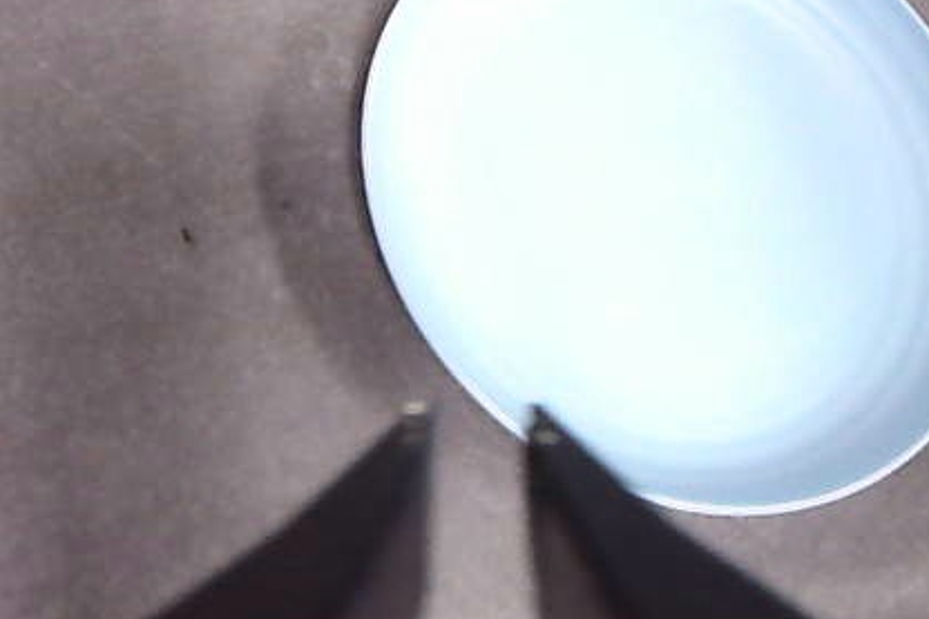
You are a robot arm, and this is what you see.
Operator: State the lateral offset of the plate at x=682, y=177 with respect to the gripper tips.
Options: 6.5 cm left | 6.5 cm right
Robot: 6.5 cm right
Operator: How far to go forward till I'm level with the plate at x=682, y=177?
Options: 32.7 cm | 11.9 cm | 19.7 cm | 54.1 cm
Robot: 19.7 cm
